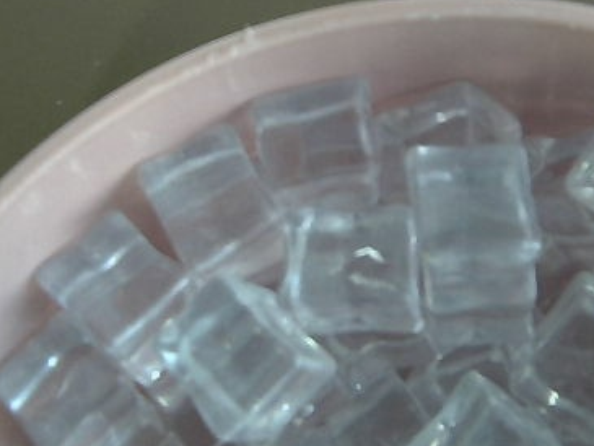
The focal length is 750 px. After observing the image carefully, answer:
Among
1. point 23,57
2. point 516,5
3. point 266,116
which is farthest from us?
point 23,57

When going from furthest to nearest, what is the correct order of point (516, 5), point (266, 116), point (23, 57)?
point (23, 57), point (266, 116), point (516, 5)

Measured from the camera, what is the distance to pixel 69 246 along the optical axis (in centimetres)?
14.2

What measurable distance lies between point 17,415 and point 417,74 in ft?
0.324

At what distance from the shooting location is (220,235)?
0.142 m

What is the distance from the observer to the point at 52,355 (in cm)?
14.8

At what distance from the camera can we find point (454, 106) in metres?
0.137

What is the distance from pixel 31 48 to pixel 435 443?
15.6 cm

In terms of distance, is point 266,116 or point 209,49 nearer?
point 209,49

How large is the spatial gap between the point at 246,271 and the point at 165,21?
0.336 feet

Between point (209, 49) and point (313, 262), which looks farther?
point (313, 262)

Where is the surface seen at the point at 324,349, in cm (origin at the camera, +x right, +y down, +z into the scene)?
(0.5, 2.4, 14.8)

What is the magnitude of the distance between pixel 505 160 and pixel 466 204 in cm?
1.0

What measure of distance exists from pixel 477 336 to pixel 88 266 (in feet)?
0.246

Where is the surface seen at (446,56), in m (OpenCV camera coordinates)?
(0.026, -0.029, 0.128)

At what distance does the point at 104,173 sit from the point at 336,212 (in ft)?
0.138

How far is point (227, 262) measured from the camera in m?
0.143

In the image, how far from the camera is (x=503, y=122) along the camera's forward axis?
0.140 meters

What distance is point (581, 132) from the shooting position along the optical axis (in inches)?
5.44

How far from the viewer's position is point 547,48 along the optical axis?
0.393 feet

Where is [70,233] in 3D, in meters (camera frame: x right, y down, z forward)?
(-0.041, 0.002, 0.141)

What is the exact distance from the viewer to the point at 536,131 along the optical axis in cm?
14.3

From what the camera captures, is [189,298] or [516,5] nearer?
[516,5]
